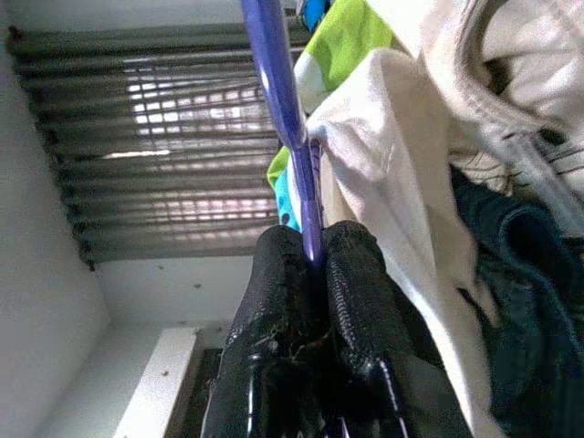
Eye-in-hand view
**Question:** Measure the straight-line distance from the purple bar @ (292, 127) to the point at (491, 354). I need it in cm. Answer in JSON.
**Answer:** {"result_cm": 16.6}

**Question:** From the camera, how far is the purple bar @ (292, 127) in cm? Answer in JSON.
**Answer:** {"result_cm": 7.1}

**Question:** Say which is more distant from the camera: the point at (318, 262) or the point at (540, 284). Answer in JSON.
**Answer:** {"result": "point at (540, 284)"}

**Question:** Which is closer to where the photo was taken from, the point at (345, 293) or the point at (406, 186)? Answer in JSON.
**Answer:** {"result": "point at (345, 293)"}

